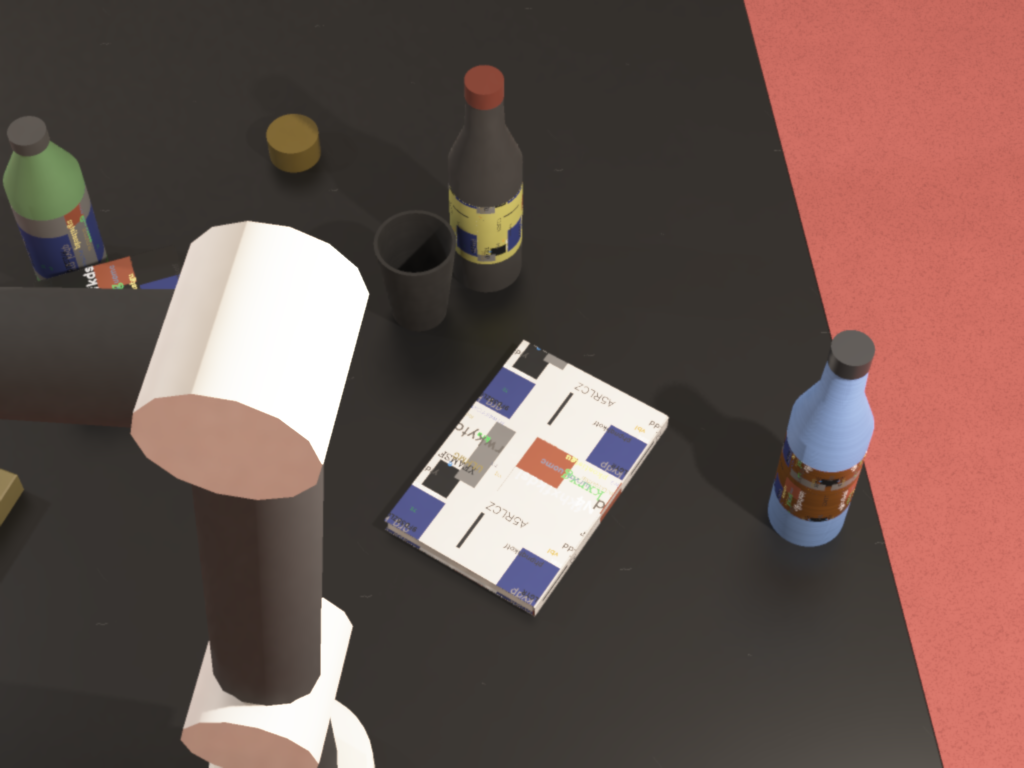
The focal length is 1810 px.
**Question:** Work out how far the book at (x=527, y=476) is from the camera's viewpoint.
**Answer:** 1.42 meters

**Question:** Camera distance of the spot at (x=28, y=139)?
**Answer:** 1.40 meters

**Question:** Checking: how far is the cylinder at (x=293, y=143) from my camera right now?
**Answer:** 1.60 meters

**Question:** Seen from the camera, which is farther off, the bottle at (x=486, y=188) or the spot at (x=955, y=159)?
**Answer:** the spot at (x=955, y=159)

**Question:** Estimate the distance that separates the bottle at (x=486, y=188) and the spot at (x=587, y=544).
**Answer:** 0.29 meters

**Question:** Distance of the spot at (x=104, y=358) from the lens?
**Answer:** 0.84 meters

